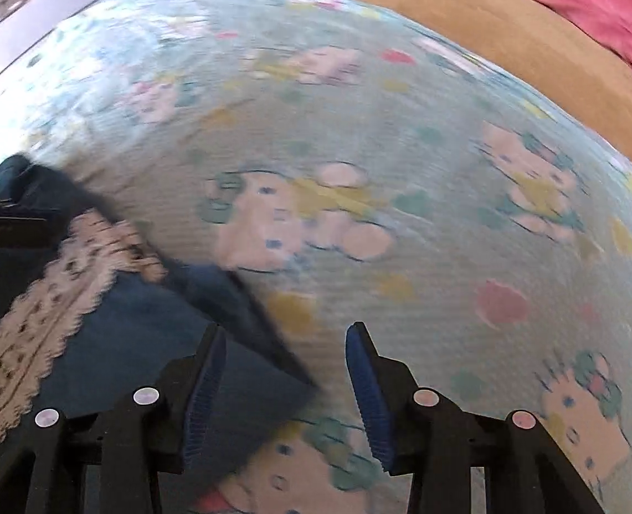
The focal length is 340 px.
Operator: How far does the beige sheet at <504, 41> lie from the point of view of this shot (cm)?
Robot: Looks like 31.5 cm.
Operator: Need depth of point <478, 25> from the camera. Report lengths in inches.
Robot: Roughly 13.2 in.
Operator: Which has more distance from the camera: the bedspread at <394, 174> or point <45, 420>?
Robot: The more distant is the bedspread at <394, 174>.
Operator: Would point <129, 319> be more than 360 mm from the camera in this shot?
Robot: No.
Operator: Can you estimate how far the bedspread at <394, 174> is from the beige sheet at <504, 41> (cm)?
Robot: Roughly 29.2 cm.
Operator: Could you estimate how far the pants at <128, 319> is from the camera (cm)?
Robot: 17.4 cm.
